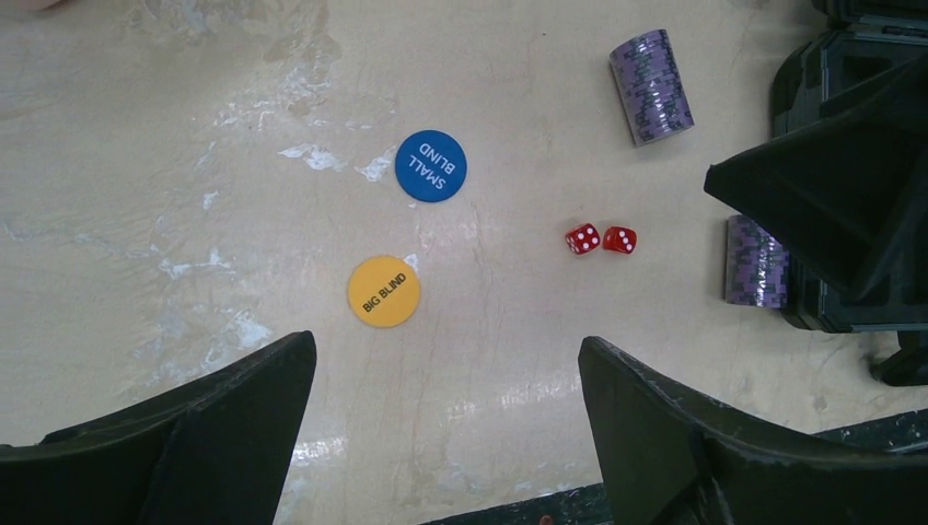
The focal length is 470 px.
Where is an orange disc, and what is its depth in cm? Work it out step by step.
Location: (382, 291)
Opposite edges: (347, 292), (419, 292)
Size in pixels = 419 - 347 = 72 px
Real size ≈ 4.8 cm
Depth = focal length * real size / size in pixels = 470 * 4.8 / 72 = 31.3 cm
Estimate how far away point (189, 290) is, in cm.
29.9
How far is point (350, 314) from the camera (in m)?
0.317
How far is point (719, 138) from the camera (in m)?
0.365
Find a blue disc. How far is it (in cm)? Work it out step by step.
Location: (430, 167)
Opposite edges: (394, 166), (466, 166)
Size in pixels = 466 - 394 = 72 px
Real size ≈ 4.9 cm
Depth = focal length * real size / size in pixels = 470 * 4.9 / 72 = 32.0 cm
